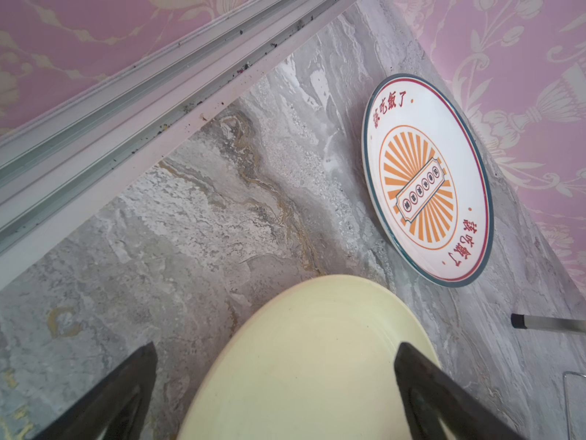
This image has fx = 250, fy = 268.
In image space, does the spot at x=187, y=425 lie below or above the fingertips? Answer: The spot at x=187, y=425 appears below the fingertips in the photo.
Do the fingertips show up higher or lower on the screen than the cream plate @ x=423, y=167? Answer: In the camera image, the fingertips appear lower than the cream plate @ x=423, y=167.
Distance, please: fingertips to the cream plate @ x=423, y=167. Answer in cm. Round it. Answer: From the fingertips, the distance to the cream plate @ x=423, y=167 comes to 25 centimeters.
